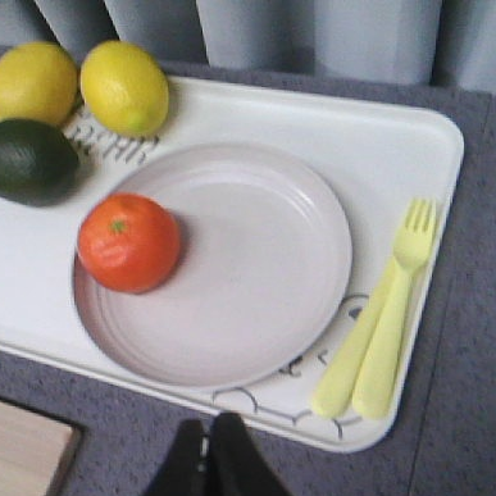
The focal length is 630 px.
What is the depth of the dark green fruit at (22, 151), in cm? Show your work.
Physical span ≈ 6.1 cm
Edges: (8, 199), (32, 121)
Span in pixels = sqrt((32 - 8)^2 + (199 - 121)^2) = 82 px
Distance = focal length * physical span / span in pixels = 630 * 6.1 / 82 = 46.9 cm
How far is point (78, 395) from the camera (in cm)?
44.1
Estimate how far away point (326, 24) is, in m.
0.496
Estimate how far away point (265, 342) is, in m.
0.429
